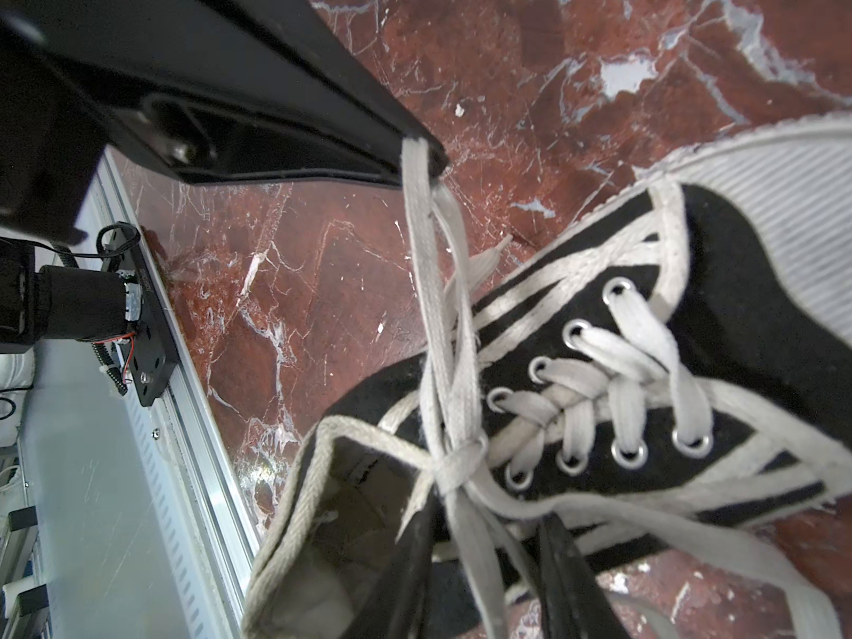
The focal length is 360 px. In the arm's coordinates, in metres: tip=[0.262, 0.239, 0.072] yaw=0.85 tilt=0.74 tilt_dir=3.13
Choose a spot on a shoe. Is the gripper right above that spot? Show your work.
Shoe: at (743, 351)
Where the gripper would land: (475, 528)
Offset right in the picture ≈ 0.061 m
Offset up in the picture ≈ 0.043 m
Picture right, in the arm's axes = (cos(yaw), sin(yaw)) = (cos(0.85), sin(0.85)) = (0.660, 0.751)
Picture up, in the arm's axes = (-sin(yaw), cos(yaw)) = (-0.751, 0.660)
Move = offset right × picture right + offset up × picture up = 0.061 × (0.660, 0.751) + 0.043 × (-0.751, 0.660) = (0.008, 0.074) m
Target = tip + move = (0.262, 0.239) + (0.008, 0.074) = (0.270, 0.313) m
Distance to move = √(0.008² + 0.074²) = 0.074 m
Lined up (within 0.02 m)? 0.074 ≥ 0.02, so no
